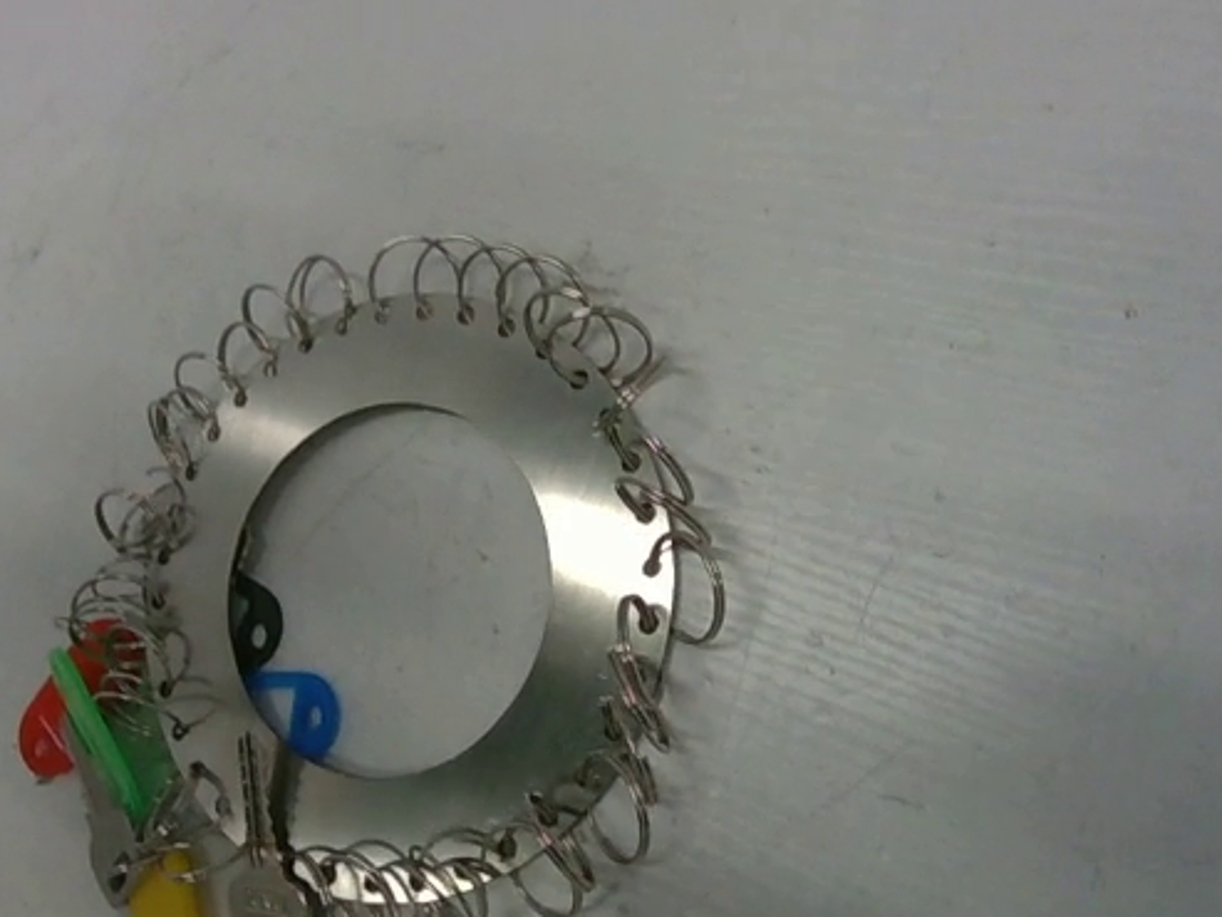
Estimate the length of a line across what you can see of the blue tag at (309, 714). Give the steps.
Physical size ≈ 2.3 cm
Edges: (277, 671), (332, 745)
Size in the image = √((332 − 277)² + (745 − 671)²) = 92 px
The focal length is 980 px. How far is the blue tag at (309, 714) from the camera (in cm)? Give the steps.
Depth = focal length × physical size / size in the image = 980 × 2.3 / 92 = 24.5 cm
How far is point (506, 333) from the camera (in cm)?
21.4
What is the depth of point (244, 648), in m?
0.23
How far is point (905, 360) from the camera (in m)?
0.18
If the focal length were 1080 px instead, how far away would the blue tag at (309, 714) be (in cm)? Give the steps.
Depth = focal length × physical size / size in the image = 1080 × 2.3 / 92 = 27.0 cm
